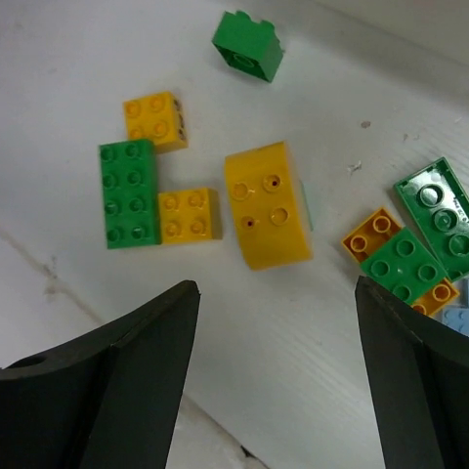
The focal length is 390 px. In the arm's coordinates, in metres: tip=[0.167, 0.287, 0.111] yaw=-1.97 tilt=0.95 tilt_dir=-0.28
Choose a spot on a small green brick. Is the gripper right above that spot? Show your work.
Small green brick: pixel (247, 44)
Spot straight below the gripper: (305, 277)
Gap right in the picture ~ -0.027 m
Gap up in the picture ~ 0.130 m
Picture right, in the arm's axes = (cos(yaw), sin(yaw)) = (cos(-1.97), sin(-1.97)) = (-0.389, -0.921)
Picture up, in the arm's axes = (-sin(yaw), cos(yaw)) = (0.921, -0.389)
Move = gap right * picture right + gap up * picture up = -0.027 * (-0.389, -0.921) + 0.130 * (0.921, -0.389) = (0.130, -0.026) m
New position = tip + move = (0.167, 0.287) + (0.130, -0.026) = (0.297, 0.261) m
Distance to move = sqrt(0.130**2 + (-0.026)**2) = 0.133 m
Lined up (within 0.02 m)? 0.133 >= 0.02, so no
